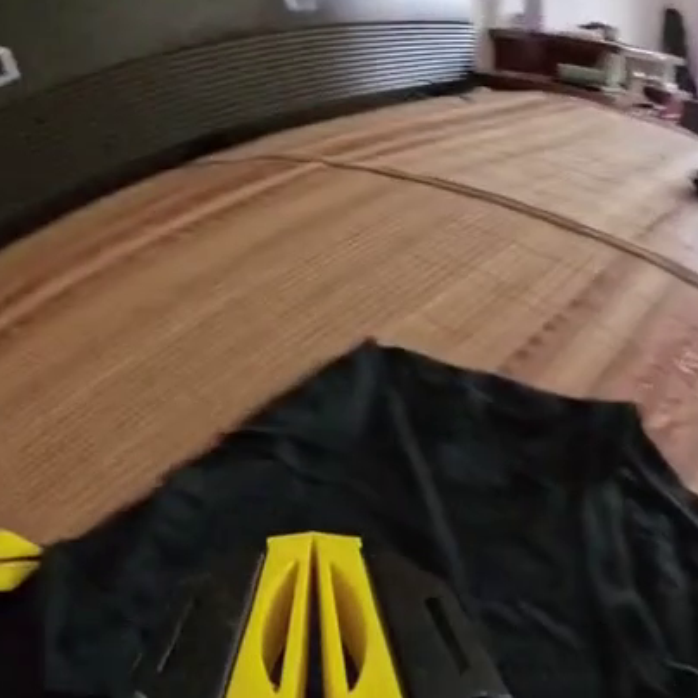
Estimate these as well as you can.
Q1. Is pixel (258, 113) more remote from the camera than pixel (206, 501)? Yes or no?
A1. Yes

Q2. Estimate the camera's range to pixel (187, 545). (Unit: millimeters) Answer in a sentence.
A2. The camera is 376 mm from pixel (187, 545).

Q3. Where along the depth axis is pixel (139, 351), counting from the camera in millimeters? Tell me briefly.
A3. 631 mm from the camera.

